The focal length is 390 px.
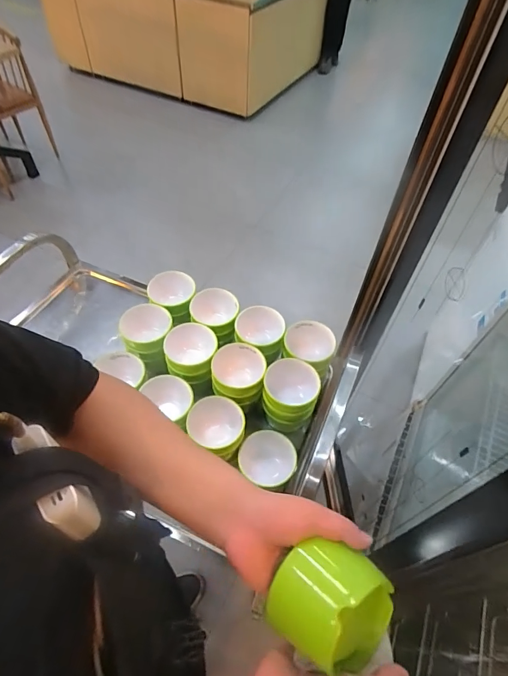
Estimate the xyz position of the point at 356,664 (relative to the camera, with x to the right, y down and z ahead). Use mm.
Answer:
(93, 298, 358)

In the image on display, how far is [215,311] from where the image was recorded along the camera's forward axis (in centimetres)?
93.7

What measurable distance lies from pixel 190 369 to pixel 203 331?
95 mm

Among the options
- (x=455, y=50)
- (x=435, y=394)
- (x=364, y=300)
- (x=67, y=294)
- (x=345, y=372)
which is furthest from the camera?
(x=435, y=394)

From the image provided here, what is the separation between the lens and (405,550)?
0.89 metres

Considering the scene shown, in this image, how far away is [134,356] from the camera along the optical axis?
0.85 m

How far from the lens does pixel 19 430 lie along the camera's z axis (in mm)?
272

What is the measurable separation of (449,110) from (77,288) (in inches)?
38.22

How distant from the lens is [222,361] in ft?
2.76

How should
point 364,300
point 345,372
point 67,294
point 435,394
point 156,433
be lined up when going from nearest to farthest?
point 156,433 → point 345,372 → point 364,300 → point 67,294 → point 435,394

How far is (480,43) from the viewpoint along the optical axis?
52.7cm

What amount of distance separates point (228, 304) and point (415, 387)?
1.03m

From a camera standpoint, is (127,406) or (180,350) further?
(180,350)

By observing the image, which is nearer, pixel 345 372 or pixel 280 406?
pixel 280 406

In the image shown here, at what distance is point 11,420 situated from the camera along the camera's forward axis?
10.49 inches

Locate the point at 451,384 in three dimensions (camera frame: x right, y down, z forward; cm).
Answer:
(59.4, 14.0, 118.1)

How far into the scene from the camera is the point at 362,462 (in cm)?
146.5

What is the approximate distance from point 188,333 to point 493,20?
0.70 metres

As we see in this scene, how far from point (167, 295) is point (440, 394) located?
2.888 feet

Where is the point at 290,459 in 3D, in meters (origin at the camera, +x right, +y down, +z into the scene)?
(0.074, 0.244, 0.785)

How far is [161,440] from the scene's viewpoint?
0.42 meters

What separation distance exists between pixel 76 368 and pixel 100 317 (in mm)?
658

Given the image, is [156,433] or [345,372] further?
[345,372]
